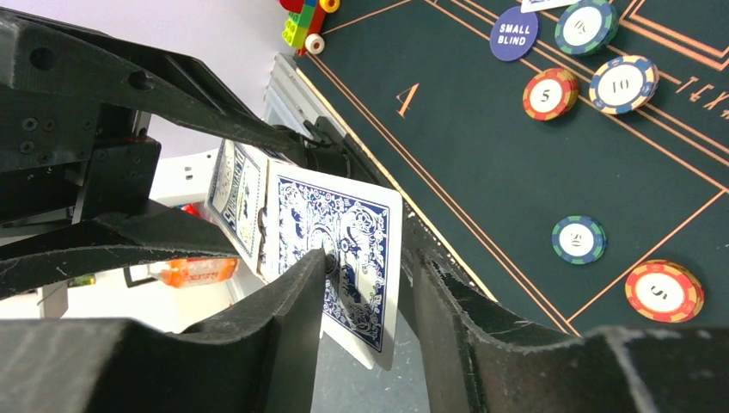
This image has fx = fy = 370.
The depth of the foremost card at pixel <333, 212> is 143 mm.
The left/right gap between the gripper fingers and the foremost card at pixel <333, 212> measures 13 mm to the left.
